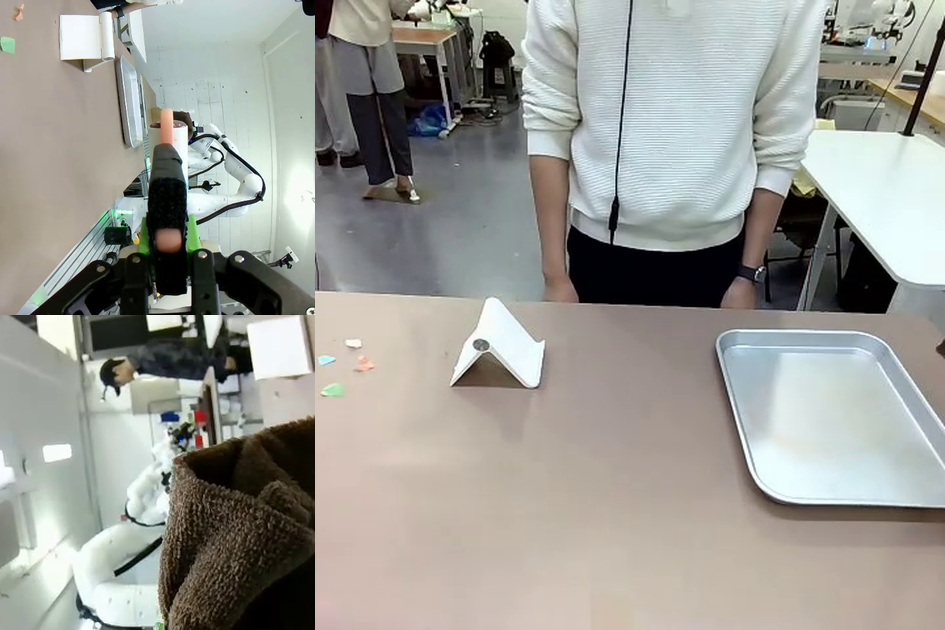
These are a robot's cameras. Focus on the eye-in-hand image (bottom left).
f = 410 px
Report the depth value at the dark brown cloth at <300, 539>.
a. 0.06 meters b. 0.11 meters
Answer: b.
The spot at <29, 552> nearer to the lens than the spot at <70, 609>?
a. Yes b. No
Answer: a.
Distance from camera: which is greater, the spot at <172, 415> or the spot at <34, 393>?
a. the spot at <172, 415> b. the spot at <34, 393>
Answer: a.
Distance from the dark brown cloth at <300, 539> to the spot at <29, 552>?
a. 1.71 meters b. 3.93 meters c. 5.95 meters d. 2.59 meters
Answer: b.
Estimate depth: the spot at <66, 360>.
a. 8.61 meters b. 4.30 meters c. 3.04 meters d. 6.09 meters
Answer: d.
